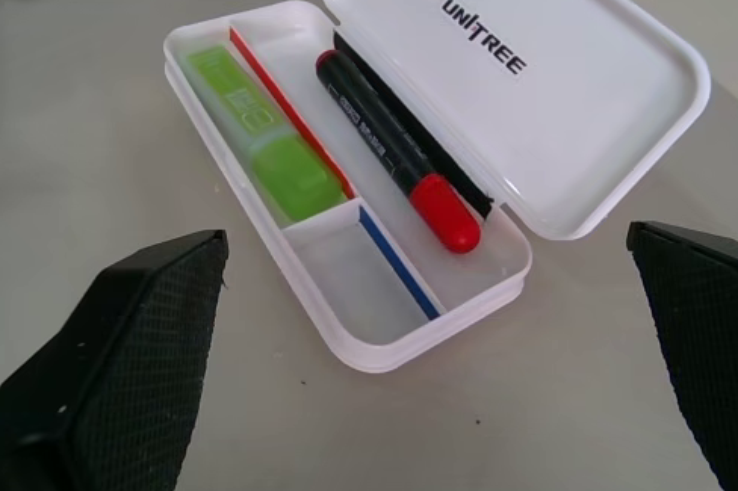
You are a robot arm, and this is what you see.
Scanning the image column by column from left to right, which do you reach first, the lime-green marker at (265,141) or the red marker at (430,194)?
The lime-green marker.
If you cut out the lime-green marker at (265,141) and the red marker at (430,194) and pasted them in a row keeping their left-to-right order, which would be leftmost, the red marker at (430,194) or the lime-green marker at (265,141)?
The lime-green marker.
